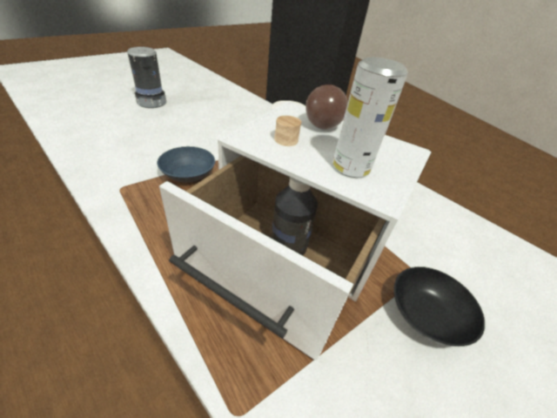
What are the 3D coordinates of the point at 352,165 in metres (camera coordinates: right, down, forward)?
(0.094, -0.055, 0.367)

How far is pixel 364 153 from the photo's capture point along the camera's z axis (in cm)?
35.5

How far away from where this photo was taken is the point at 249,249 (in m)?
0.31

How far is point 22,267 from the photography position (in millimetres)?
1190

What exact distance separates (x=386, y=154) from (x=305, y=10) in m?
1.41

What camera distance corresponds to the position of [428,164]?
2.13 m

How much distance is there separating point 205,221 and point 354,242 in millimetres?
269

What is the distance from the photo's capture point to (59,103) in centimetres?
83.0

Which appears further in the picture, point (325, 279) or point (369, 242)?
point (369, 242)

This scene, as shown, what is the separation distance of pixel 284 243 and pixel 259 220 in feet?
0.33

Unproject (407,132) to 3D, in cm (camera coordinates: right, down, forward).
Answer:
(110.6, -65.2, 249.2)

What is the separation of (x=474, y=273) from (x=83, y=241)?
1.47 m

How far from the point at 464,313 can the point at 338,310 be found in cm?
26.7

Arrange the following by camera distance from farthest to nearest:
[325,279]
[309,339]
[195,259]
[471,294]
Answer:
[471,294] → [195,259] → [309,339] → [325,279]

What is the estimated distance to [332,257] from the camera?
494mm

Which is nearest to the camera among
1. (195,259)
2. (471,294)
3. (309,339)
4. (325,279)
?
(325,279)

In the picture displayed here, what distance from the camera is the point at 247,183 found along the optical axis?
1.678 feet

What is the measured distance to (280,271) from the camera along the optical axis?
30.4 cm

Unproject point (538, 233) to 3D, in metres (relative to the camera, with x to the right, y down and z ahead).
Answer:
(1.488, 0.142, 1.668)

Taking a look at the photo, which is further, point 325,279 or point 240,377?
point 240,377

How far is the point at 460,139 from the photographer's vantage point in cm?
249.2

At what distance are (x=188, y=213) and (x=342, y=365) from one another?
27.4 cm
